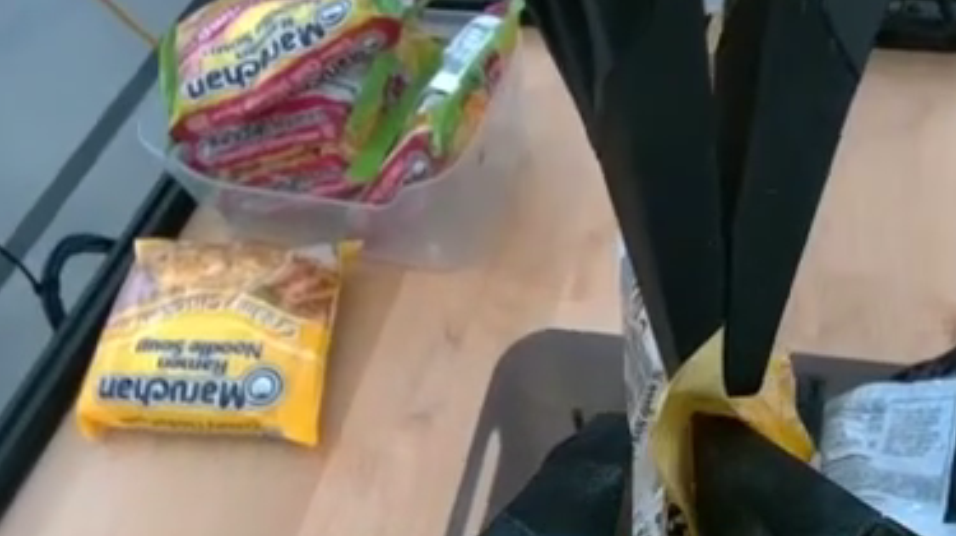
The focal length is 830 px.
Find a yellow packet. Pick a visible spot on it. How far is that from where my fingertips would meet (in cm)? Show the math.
Where the fingertips would meet: pixel (669, 461), depth ≈ 11.0 cm
Yellow packet: pixel (217, 348), depth ≈ 42.5 cm
Ahead = object depth - fingertip depth = 42.5 - 11.0 = 31.5 cm
Right of the fingertips ≈ -20.4 cm
Down from the fingertips ≈ -0.3 cm
Straight-line distance = √(ahead² + right² + down²) = √(31.5² + (-20.4)² + (-0.3)²) = 37.5 cm
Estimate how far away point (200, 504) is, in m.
0.411
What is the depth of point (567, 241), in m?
0.484
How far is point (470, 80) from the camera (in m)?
0.418
